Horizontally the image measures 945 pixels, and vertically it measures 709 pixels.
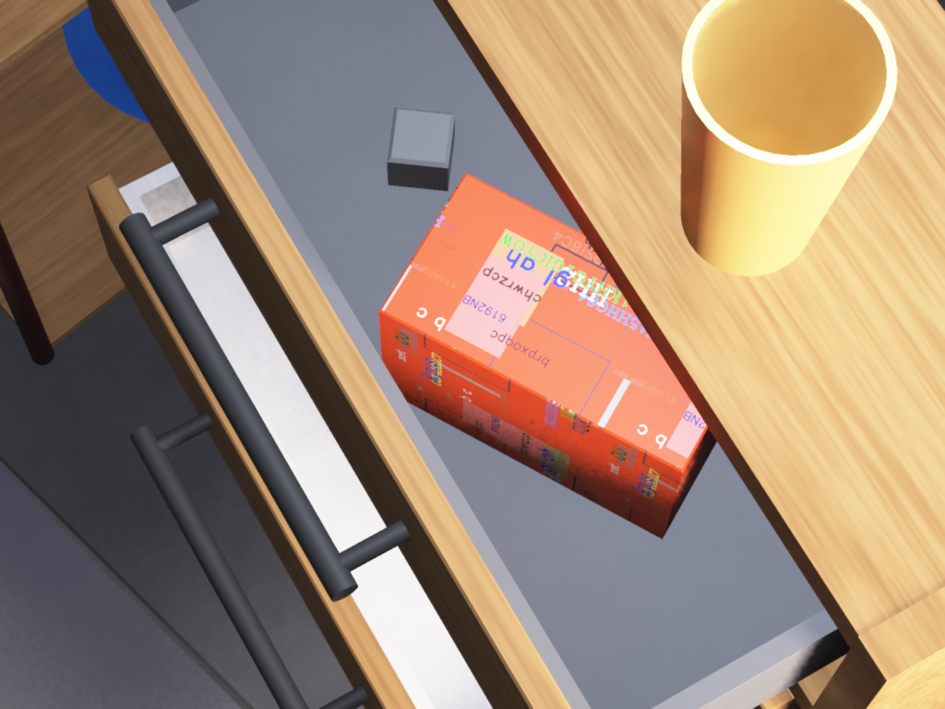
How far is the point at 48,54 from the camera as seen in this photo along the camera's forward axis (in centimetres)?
144.5

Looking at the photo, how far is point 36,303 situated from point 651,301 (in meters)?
0.646

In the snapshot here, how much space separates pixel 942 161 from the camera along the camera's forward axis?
2.765ft

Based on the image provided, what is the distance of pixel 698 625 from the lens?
34.80 inches

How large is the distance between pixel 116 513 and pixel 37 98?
266 millimetres

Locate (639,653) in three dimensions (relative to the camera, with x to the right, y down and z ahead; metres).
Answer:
(0.062, 0.110, 0.880)

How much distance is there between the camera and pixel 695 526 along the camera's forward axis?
89.8cm

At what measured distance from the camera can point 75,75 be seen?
144.0 centimetres

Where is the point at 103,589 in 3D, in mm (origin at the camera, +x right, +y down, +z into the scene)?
(-334, 213, 2164)

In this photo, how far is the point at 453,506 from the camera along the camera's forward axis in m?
0.830

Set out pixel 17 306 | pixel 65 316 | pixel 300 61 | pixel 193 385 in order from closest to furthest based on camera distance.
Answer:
pixel 300 61 < pixel 193 385 < pixel 17 306 < pixel 65 316

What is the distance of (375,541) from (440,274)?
0.320 feet

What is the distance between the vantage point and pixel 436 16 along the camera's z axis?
3.197 ft

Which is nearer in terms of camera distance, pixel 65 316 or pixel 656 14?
pixel 656 14

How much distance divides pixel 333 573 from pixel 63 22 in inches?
15.10

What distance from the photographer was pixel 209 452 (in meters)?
1.361

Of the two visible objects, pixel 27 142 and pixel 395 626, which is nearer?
pixel 395 626
